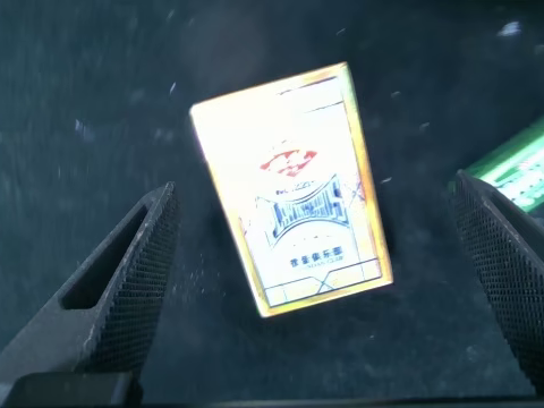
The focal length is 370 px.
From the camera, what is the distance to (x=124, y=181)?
0.164 m

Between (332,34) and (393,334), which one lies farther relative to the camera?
(393,334)

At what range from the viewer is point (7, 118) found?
156 mm

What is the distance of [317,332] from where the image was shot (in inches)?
7.29

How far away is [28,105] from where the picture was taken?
6.10 inches

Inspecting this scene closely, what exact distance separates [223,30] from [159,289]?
10.4 centimetres

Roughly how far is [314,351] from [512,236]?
0.432 feet

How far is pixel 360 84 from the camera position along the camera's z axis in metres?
0.154

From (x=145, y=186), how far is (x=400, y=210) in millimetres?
116

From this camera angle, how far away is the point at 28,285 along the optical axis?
0.176 m

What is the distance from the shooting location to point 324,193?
0.489 ft

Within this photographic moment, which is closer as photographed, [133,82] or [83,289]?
[83,289]

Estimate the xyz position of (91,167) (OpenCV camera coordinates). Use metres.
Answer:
(-0.079, -0.016, 0.162)

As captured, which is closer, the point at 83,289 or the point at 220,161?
the point at 83,289

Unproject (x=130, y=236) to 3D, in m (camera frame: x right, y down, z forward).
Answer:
(-0.037, 0.008, 0.097)

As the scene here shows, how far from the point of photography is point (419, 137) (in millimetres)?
159

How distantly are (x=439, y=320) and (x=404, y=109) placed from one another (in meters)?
0.108
